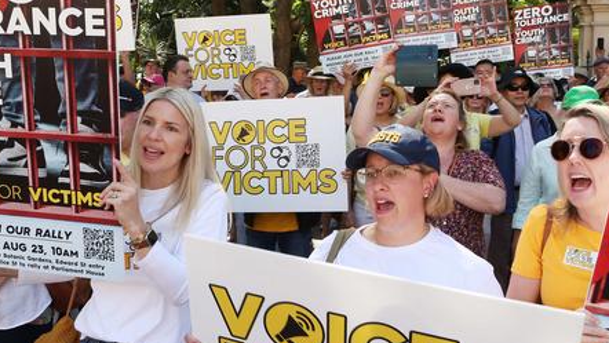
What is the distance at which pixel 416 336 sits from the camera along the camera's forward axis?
201 cm

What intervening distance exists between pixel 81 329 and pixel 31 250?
1.07ft

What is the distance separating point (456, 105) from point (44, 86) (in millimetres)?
2193

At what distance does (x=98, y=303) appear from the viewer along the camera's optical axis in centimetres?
261

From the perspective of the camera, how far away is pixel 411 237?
2.41m

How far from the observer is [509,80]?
592 centimetres

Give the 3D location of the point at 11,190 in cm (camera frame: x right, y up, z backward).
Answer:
(-100, -7, -262)

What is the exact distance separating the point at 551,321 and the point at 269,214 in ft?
11.2

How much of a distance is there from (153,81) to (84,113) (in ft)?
25.9

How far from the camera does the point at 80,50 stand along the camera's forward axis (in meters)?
2.44

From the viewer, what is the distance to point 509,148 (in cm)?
520

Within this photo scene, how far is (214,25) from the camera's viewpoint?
7.54 metres

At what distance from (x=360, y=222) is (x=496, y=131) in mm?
1135

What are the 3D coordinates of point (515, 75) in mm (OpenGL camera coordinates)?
(1631, 743, -5936)

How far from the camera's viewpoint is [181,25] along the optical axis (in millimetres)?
7631

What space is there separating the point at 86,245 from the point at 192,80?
5033 mm

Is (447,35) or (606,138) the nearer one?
(606,138)

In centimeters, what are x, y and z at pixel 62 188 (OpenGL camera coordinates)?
(-81, -6, -256)

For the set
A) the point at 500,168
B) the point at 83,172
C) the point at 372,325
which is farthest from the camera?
the point at 500,168

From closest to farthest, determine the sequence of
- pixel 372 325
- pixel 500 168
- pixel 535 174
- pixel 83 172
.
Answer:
pixel 372 325
pixel 83 172
pixel 535 174
pixel 500 168

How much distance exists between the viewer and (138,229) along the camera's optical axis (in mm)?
2421

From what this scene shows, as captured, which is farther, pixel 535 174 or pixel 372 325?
pixel 535 174
